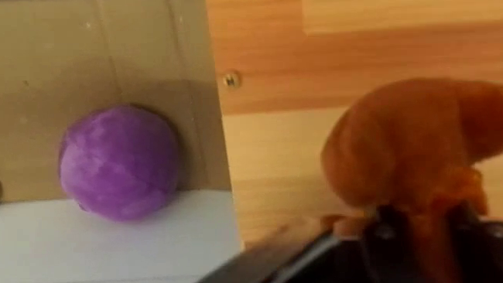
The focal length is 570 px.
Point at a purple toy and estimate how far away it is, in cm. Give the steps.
Location: (120, 161)
Edge pixels: (59, 163), (183, 163)
Size in pixels = 183 - 59 = 124 px
Real size: about 6.8 cm
Depth = focal length * real size / size in pixels = 570 * 6.8 / 124 = 31.3 cm
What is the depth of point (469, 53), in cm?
22.6
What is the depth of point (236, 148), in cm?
24.6
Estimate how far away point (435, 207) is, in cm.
14.4
